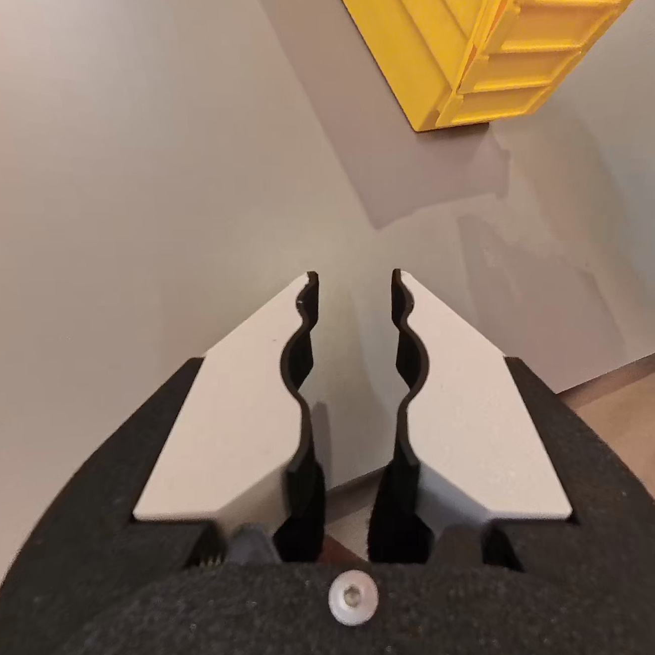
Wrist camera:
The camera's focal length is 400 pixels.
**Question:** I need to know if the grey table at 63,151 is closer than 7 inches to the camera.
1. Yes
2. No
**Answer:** 2. No

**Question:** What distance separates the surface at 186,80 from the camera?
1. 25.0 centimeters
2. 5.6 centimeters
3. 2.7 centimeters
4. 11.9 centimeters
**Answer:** 1. 25.0 centimeters

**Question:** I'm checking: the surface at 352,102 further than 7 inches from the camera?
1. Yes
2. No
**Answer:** 1. Yes

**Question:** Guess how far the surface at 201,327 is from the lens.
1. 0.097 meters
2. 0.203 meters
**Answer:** 2. 0.203 meters

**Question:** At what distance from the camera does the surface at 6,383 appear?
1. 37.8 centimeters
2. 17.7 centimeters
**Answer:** 2. 17.7 centimeters

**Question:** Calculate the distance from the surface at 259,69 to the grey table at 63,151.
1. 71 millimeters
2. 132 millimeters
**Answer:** 2. 132 millimeters

